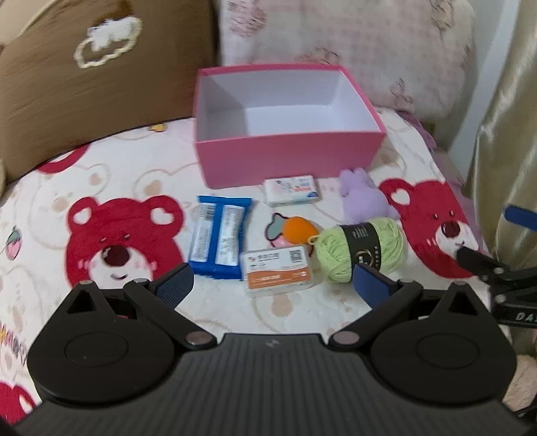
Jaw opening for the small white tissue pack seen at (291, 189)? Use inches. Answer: 1.8 inches.
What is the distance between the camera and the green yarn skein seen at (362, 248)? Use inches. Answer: 11.6 inches.
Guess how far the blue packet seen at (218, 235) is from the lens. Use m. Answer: 0.353 meters.
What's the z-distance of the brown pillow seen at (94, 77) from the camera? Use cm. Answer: 32.0 centimeters.
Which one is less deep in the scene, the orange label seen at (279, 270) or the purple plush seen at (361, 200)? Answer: The orange label.
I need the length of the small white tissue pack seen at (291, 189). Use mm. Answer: 85 millimeters.
